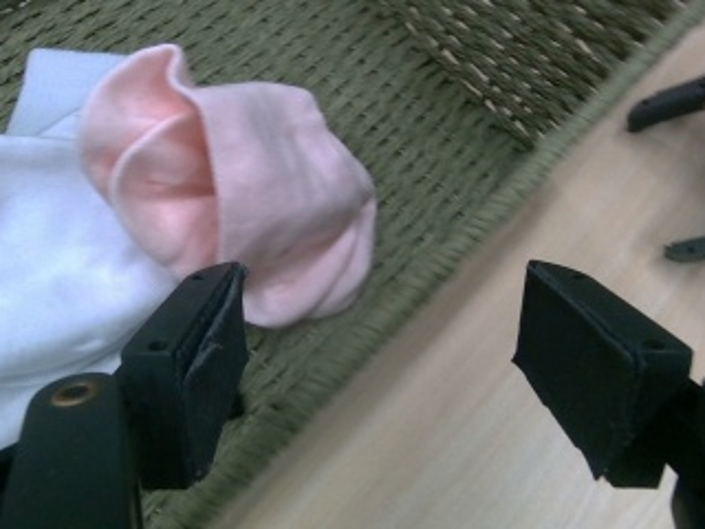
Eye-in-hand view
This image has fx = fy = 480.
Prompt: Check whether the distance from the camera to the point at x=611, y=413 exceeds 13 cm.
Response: nope

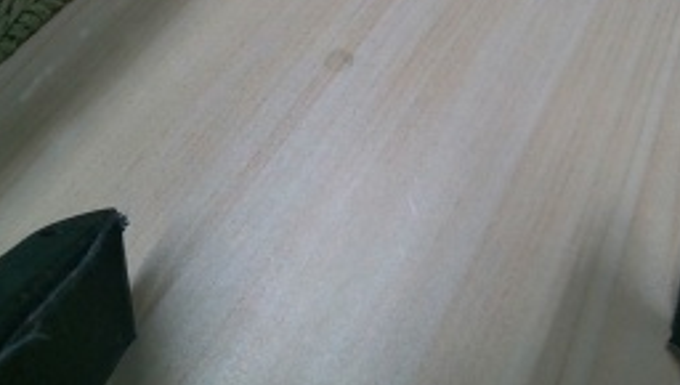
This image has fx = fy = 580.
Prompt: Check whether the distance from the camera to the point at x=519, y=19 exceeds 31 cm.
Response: nope

